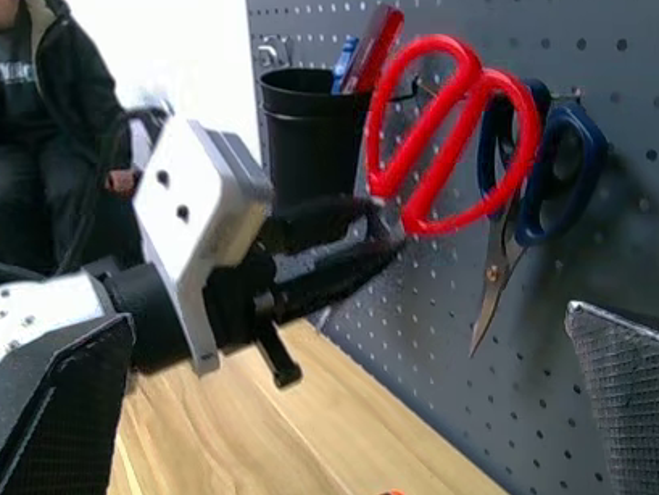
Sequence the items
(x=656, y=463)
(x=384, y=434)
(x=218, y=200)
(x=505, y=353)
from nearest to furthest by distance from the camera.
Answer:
(x=656, y=463) → (x=218, y=200) → (x=505, y=353) → (x=384, y=434)

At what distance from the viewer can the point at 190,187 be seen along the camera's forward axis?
0.230 m

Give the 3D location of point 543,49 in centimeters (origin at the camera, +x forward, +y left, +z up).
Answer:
(35.9, -11.7, 10.8)

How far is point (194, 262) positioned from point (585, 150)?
19.3 cm

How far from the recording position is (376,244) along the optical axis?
0.311 m

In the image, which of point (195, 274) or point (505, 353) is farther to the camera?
point (505, 353)

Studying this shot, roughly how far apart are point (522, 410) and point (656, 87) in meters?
0.242

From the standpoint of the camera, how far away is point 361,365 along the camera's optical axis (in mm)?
665

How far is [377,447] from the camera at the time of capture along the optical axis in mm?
526

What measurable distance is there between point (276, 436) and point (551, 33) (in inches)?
15.19

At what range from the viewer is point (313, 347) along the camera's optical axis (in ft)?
2.266

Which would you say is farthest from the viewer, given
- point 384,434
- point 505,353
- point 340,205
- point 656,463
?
point 384,434

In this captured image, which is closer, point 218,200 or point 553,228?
point 218,200

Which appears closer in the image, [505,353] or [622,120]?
[622,120]

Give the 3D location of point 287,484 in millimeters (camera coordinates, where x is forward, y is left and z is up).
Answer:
(492, 33, -191)

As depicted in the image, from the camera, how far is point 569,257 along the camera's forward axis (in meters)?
0.372

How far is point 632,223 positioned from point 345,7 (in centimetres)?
31.4

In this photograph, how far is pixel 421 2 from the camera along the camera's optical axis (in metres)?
0.448

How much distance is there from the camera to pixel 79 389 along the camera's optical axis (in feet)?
0.253

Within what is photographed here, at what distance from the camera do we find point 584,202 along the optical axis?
1.048ft

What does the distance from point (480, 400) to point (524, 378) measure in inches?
2.41

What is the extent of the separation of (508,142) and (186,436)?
38.3cm

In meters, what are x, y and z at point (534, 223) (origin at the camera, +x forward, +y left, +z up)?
(0.353, -0.112, 0.012)
